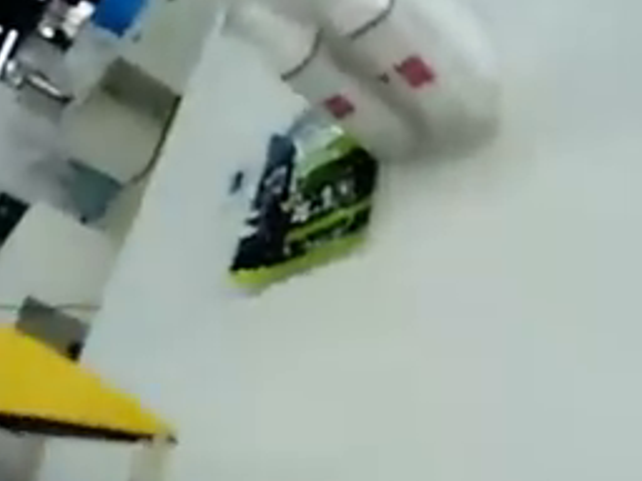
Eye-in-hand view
Need the closer of the bottles @ (362, 1) and the sachet @ (297, 196) to the camera.
the bottles
Which sits further from the lens, point (18, 314) or point (550, 61)?
point (18, 314)
What's the depth to point (557, 351)?
about 168 millimetres
Looking at this photo, is point (166, 331) or point (332, 291) farther from where the picture was taken?
point (166, 331)
Give me the direct distance from the bottles @ (362, 1) to point (309, 169).
about 160 millimetres
